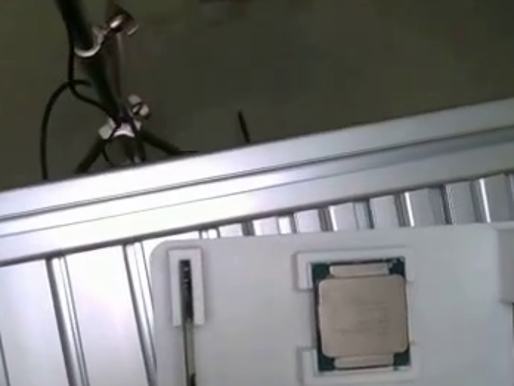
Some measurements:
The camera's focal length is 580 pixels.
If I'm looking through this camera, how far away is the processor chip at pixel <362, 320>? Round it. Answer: Around 28cm.
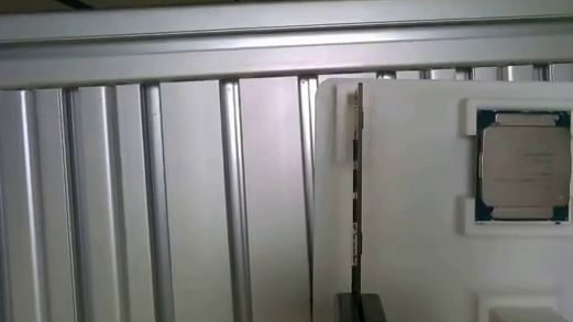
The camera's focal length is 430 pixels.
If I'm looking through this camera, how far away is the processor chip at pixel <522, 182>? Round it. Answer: Around 20cm.
